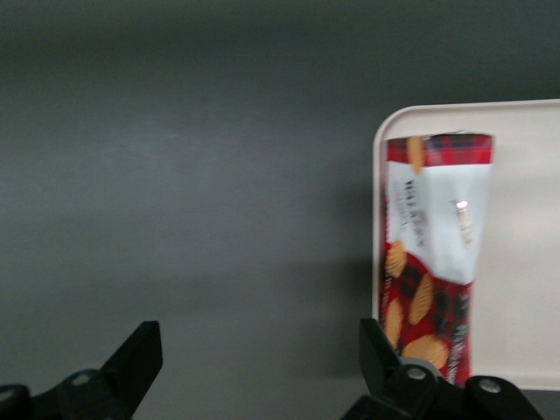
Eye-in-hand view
Q1. I'm wondering how far the box located at x=433, y=253 is from the spot at x=498, y=28. Measure in centimetres. Number only.
A1. 20.7

Q2. So how far away from us is the spot at x=318, y=44 in this picture, in centimetres? Number only.
A2. 29.2

Q3. what is distance between the spot at x=327, y=73 and the spot at x=188, y=73
Measure in centimetres. Number only.
A3. 12.5

Q4. Let me know the depth of the box located at x=433, y=253. Measure in centimetres. Number only.
A4. 21.2

Q5. How far into the scene is the spot at x=534, y=395, counting from the camera, in centimetres? Number only.
A5. 32.0

Q6. I'd like the distance from the camera to the spot at x=327, y=73. Measure in centimetres. Number only.
A6. 29.5

